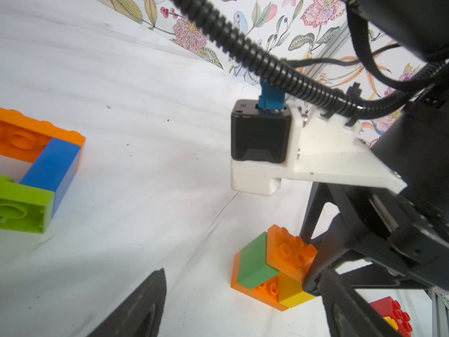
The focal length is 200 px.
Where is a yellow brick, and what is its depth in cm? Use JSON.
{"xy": [292, 296], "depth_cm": 16.8}
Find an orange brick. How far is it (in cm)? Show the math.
Position in the image: (291, 256)
Endpoints: (278, 269), (295, 236)
Span in pixels = √((295 - 278)² + (269 - 236)²) = 37 px
Physical span ≈ 2.9 cm
Distance from the camera = focal length × physical span / span in pixels = 200 × 2.9 / 37 = 15.7 cm
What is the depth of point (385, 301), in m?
0.27
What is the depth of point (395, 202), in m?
0.09
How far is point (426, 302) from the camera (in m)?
0.44
